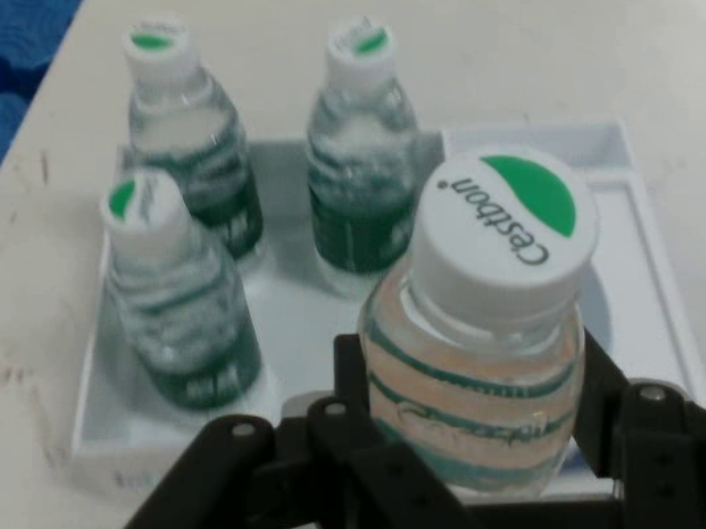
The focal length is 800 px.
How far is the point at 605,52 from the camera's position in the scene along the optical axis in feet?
2.06

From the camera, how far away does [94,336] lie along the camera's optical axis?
401 millimetres

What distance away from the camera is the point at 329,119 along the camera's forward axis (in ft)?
1.27

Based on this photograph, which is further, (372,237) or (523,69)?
(523,69)

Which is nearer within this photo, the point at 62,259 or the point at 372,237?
the point at 372,237

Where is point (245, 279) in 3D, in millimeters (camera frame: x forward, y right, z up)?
(500, -67, -10)

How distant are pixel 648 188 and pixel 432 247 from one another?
44.7cm

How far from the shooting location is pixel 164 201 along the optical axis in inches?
12.20

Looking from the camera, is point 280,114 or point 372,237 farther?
point 280,114

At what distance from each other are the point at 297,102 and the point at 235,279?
272 millimetres

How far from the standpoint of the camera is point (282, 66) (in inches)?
24.84

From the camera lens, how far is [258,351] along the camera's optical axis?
1.405 ft

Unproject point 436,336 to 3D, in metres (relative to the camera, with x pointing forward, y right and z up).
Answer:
(0.157, 0.016, -0.014)

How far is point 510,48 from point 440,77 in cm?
6.3

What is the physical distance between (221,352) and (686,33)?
18.37 inches

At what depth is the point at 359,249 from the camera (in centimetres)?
44.9

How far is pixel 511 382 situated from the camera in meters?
0.16
